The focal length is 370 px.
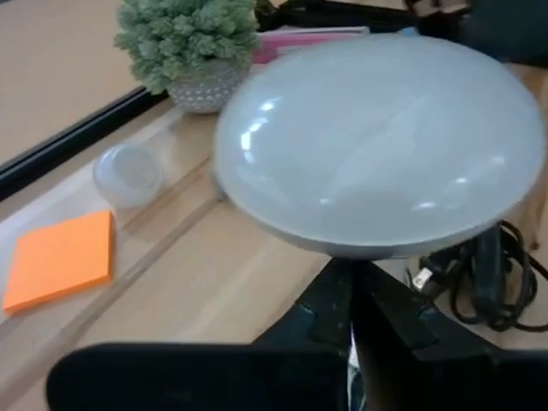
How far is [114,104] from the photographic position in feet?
1.659

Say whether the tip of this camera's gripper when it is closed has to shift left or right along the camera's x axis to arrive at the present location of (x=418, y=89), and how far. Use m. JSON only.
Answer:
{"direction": "right", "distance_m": 0.025}

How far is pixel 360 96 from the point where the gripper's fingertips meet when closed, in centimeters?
5.5

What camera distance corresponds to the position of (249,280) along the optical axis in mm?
273

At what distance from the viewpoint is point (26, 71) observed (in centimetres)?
63.6

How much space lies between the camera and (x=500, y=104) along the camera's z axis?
0.099 meters

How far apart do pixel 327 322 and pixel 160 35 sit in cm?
37.5

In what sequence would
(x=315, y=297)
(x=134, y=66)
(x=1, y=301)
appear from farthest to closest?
1. (x=134, y=66)
2. (x=1, y=301)
3. (x=315, y=297)

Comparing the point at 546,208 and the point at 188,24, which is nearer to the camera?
the point at 546,208

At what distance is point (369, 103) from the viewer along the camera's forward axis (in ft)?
0.369

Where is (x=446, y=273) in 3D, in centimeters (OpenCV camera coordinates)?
(11.6, 4.5, 23.7)

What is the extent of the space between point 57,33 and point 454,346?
2.961ft

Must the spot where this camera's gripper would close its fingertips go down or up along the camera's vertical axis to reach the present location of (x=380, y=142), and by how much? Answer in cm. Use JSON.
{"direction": "up", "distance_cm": 3.9}

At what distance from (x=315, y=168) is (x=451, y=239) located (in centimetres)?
4.2

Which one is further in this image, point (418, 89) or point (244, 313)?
point (244, 313)

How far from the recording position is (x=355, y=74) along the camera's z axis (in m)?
0.119

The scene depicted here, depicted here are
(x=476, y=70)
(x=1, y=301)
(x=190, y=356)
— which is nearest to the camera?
(x=190, y=356)

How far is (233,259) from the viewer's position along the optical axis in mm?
288

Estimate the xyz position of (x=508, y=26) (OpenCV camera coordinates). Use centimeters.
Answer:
(7.8, -5.9, 11.6)

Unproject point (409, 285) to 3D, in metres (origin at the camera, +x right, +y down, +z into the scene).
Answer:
(0.093, 0.055, 0.247)

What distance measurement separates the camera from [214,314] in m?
0.258

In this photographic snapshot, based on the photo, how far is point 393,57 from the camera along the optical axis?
119 millimetres

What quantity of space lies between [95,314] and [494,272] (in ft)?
0.879

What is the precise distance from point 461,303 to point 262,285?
137 mm

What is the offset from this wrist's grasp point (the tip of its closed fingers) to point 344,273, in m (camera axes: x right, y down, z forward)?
(-0.002, -0.003, -0.018)

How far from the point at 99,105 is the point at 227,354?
54.9 centimetres

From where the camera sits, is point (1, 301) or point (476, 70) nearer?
point (476, 70)
